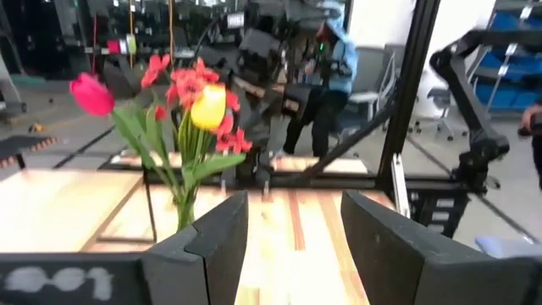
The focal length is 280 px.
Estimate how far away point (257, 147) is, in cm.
66.4
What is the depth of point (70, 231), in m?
0.321
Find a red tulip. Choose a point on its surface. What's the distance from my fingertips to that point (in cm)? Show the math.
Where the fingertips would meet: at (298, 203), depth ≈ 11.0 cm
Red tulip: at (95, 98), depth ≈ 30.0 cm
Forward = object depth - fingertip depth = 30.0 - 11.0 = 19.0 cm
Right of the fingertips ≈ -20.6 cm
Down from the fingertips ≈ -8.1 cm
Distance = √(forward² + right² + down²) = √(19.0² + (-20.6)² + (-8.1)²) = 29.2 cm
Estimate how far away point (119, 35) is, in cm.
390.1
